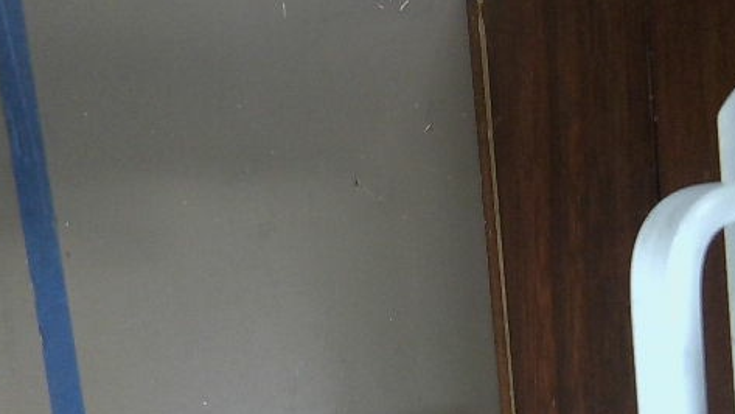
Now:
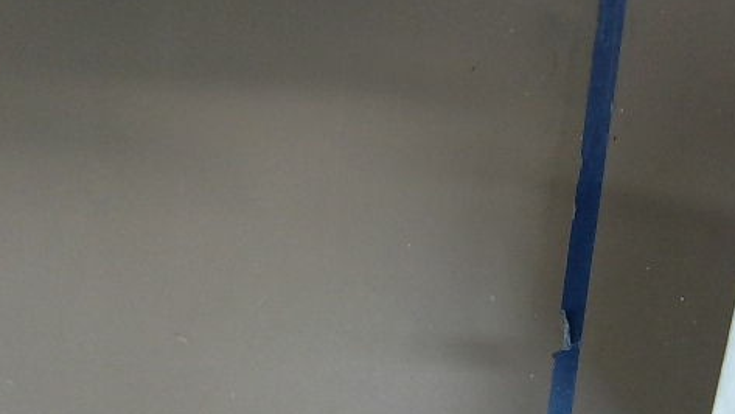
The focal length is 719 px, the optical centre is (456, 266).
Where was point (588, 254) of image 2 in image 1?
[73, 382]
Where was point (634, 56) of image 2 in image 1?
[65, 165]
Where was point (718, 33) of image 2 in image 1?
[159, 124]
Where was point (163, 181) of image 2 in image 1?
out of view
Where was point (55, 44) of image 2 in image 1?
out of view
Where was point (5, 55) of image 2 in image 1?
out of view
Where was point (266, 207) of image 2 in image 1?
out of view
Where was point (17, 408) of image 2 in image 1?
out of view
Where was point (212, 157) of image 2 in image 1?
out of view
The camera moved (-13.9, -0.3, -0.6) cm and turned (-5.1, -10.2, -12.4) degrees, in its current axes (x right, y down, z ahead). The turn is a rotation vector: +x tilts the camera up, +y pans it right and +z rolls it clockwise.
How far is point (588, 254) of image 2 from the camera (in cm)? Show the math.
In image 1: (73, 382)
Lens distortion: small
Without the rotation = (73, 382) rotated by (5.1, 10.2, 12.4) degrees = (218, 246)
Disparity in x = 218 - 588 = -370 px
Pixels from centre = 218 - 456 = -238 px
Depth = (focal length × move right - pixels from centre × move ahead) / disparity = (719 × (-13.9) - (-238) × (-0.6)) / (-370) = (-9994.1 - 142.8) / (-370) = -10136.9 / (-370) = 27.4 cm
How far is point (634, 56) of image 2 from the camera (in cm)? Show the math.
In image 1: (65, 165)
Lens distortion: small
Without the rotation = (65, 165) rotated by (5.1, 10.2, 12.4) degrees = (246, 44)
Disparity in x = 246 - 634 = -388 px
Pixels from centre = 246 - 456 = -210 px
Depth = (focal length × move right - pixels from centre × move ahead) / disparity = (719 × (-13.9) - (-210) × (-0.6)) / (-388) = (-9994.1 - 126) / (-388) = -10120.1 / (-388) = 26.1 cm
